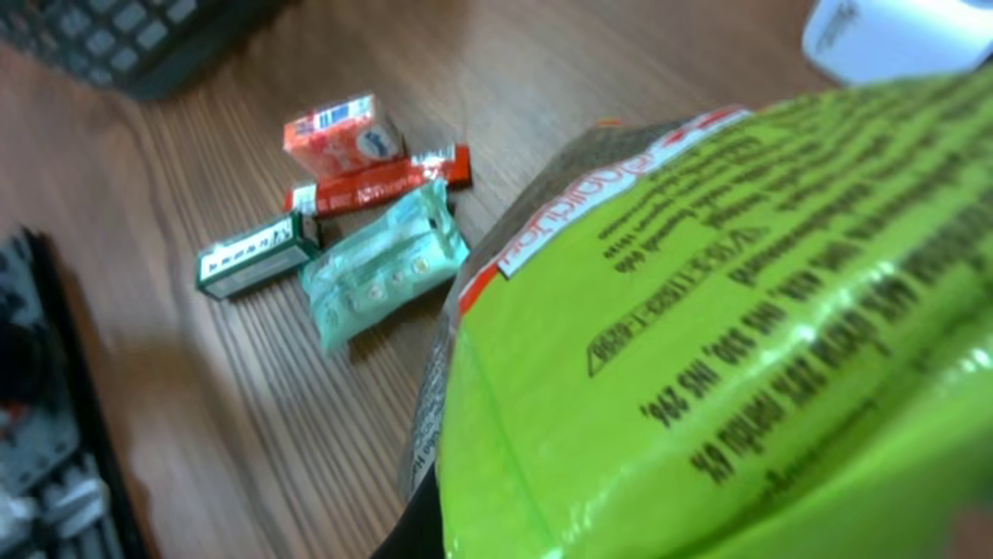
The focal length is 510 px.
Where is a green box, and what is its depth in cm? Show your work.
Pixel: (276, 247)
Edges: (198, 280), (317, 232)
Size in pixels = √((317 - 198)² + (280 - 232)²) = 128 px
Real size ≈ 9.7 cm
Depth = focal length × real size / size in pixels = 510 × 9.7 / 128 = 38.6 cm
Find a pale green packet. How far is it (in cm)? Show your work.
Pixel: (405, 253)
Edges: (311, 307), (453, 221)
Size in pixels = √((453 - 311)² + (307 - 221)²) = 166 px
Real size ≈ 11.3 cm
Depth = focal length × real size / size in pixels = 510 × 11.3 / 166 = 34.7 cm
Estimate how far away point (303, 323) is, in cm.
37.3
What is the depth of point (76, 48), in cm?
42.9
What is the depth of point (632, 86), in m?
0.36
